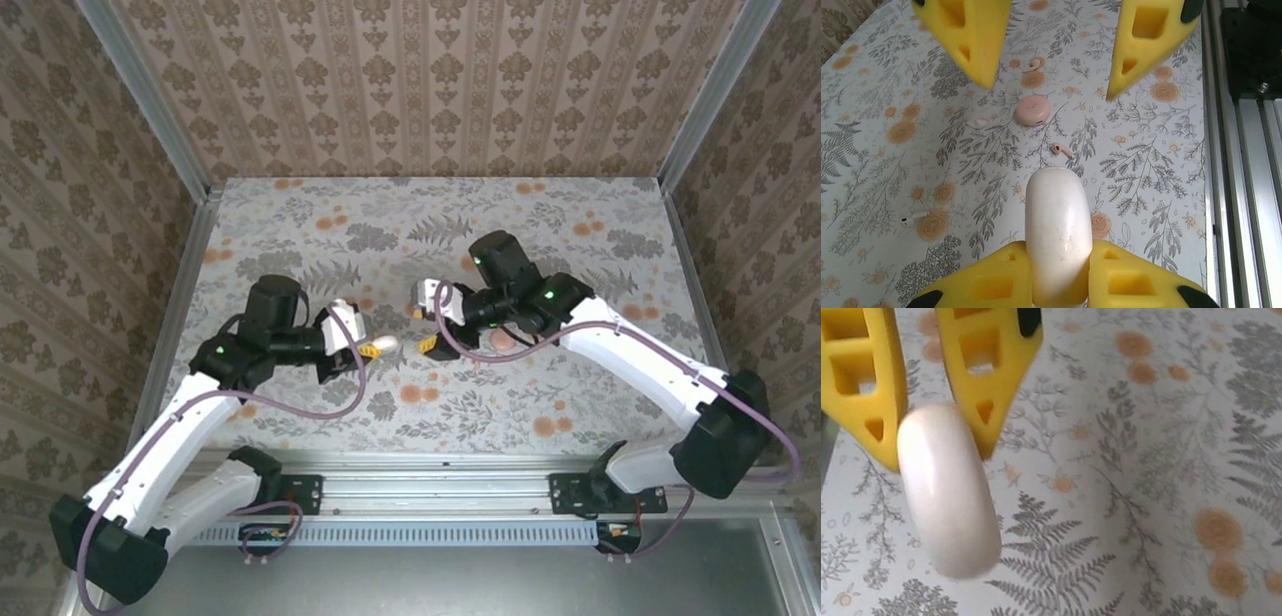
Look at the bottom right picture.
Work out how long the case near [949, 489] is. Report lengths in cm. -> 4.5
Please work out how wide the case near [949, 489] is. Report lengths in cm. -> 2.0
